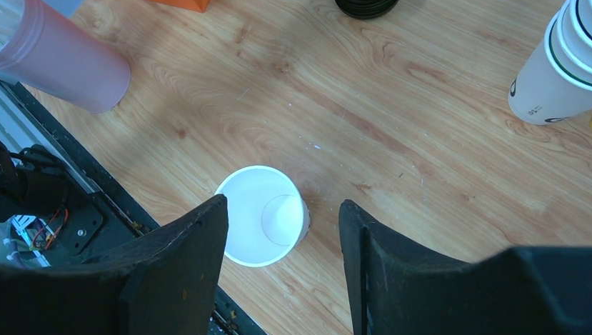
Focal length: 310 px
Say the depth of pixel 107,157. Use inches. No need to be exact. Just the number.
18
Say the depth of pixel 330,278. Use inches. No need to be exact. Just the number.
14
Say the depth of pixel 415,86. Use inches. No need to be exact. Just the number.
15
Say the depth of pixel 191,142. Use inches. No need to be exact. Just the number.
17
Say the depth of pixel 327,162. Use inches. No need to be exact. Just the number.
15
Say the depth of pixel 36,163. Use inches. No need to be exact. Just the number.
18
